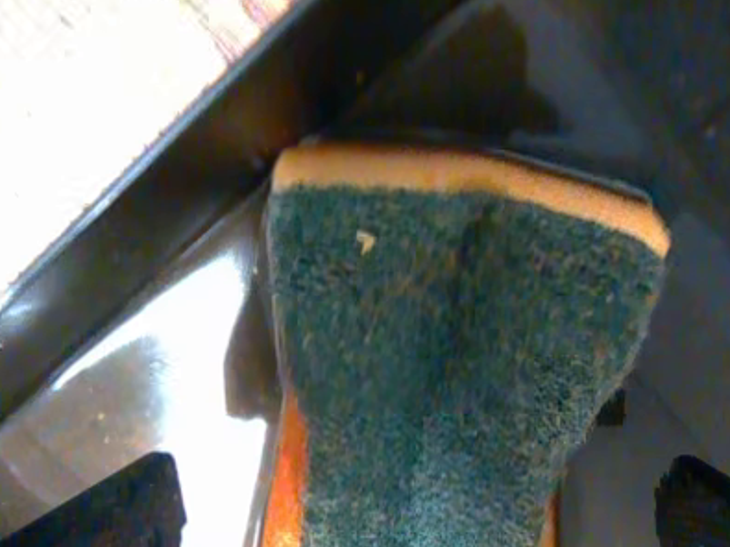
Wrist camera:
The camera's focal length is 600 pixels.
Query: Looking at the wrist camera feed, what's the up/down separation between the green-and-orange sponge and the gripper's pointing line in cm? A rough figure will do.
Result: up by 2 cm
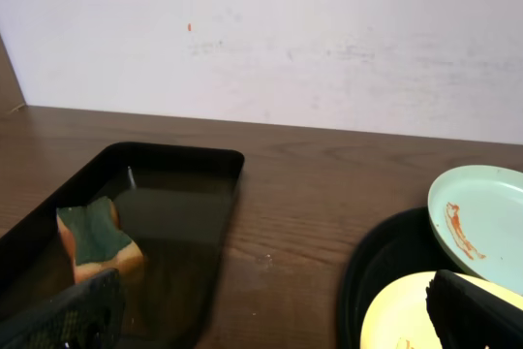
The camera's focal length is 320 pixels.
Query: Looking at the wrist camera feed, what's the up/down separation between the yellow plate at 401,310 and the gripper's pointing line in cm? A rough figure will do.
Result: down by 15 cm
